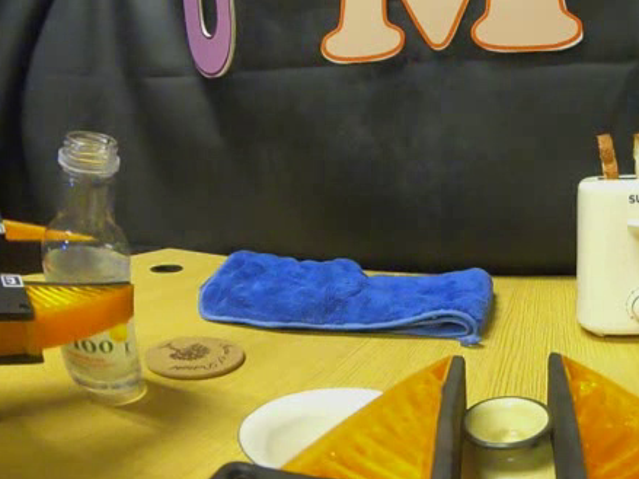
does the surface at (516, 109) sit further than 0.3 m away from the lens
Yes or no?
yes
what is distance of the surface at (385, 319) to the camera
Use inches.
It's 19.2 in away.
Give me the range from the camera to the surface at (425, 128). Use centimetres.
It's roughly 64.1 cm from the lens.
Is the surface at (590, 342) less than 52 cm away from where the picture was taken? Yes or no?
yes
